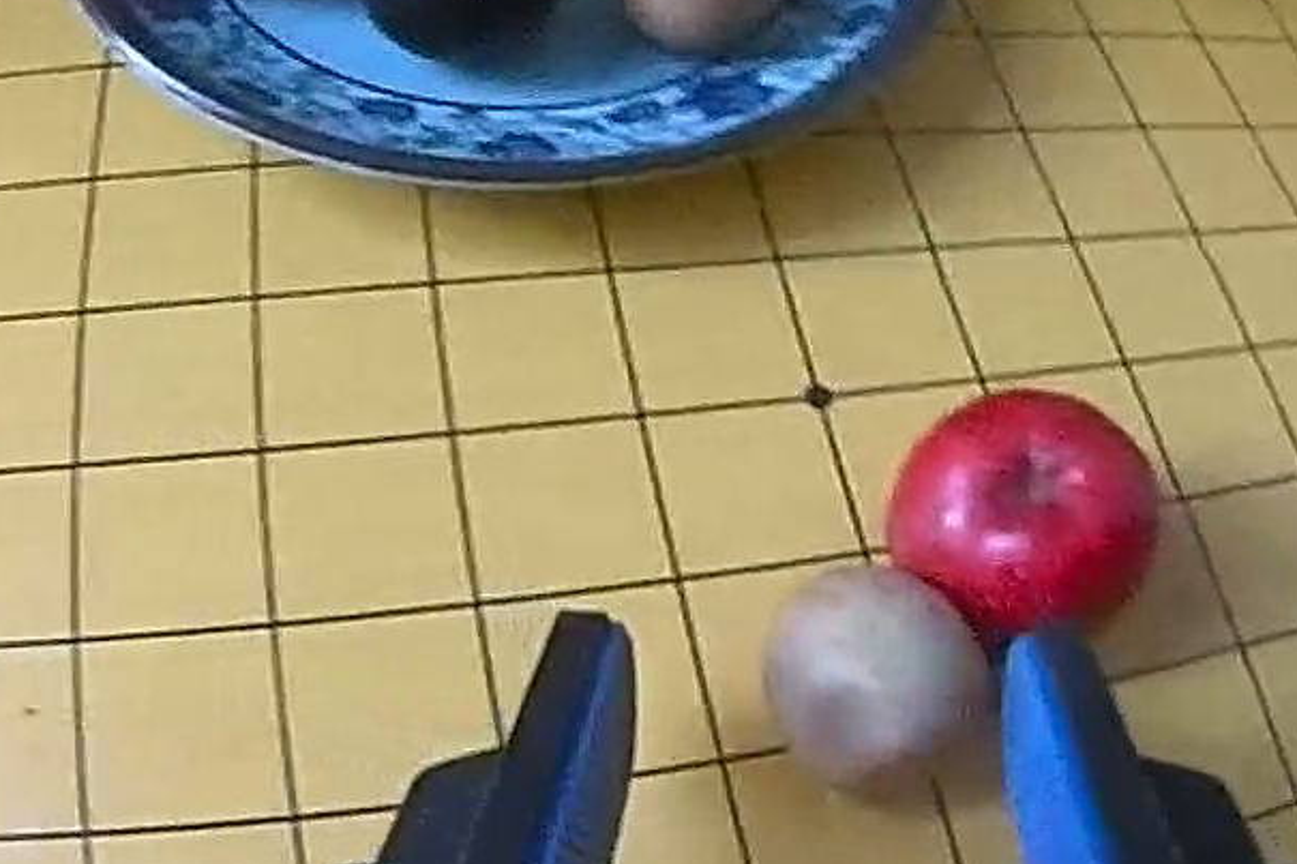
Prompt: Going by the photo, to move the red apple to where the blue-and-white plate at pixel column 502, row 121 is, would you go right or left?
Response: left

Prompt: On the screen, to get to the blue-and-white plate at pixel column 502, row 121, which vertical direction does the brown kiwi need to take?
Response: up

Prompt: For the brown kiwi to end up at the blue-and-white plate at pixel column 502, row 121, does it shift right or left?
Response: left

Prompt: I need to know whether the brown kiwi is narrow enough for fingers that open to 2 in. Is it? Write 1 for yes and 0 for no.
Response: 1

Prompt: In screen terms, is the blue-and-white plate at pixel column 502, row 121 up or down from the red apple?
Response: up

